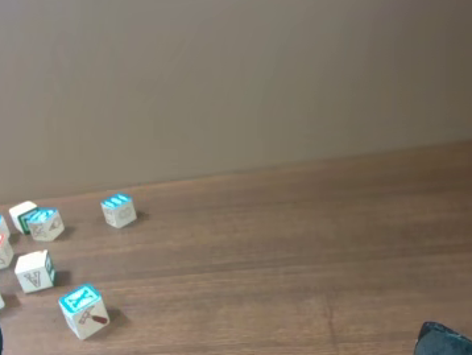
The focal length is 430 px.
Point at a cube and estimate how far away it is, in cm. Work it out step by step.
Pixel: (82, 304)
Edge pixels: (74, 291), (96, 330)
Apparent size = √((96 − 74)² + (330 − 291)²) = 45 px
Actual size ≈ 3.9 cm
Depth = focal length × actual size ÷ apparent size = 430 × 3.9 ÷ 45 = 37.3 cm
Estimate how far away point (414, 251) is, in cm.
40.2
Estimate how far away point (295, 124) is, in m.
0.603
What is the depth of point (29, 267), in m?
0.433
